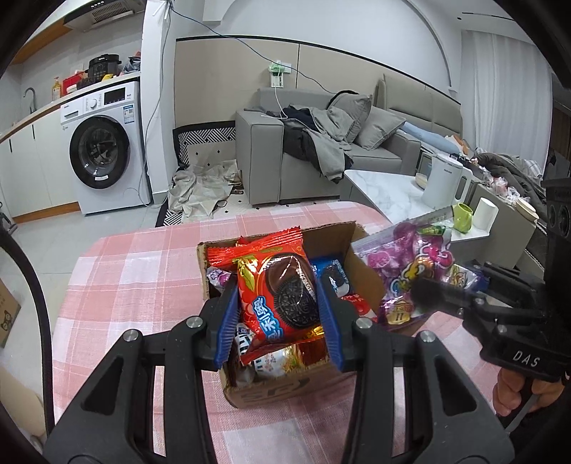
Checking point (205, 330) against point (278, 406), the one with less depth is point (205, 330).
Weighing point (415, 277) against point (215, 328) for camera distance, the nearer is point (215, 328).
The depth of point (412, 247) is 139 mm.
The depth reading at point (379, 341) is 66 mm.
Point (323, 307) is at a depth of 98 mm.
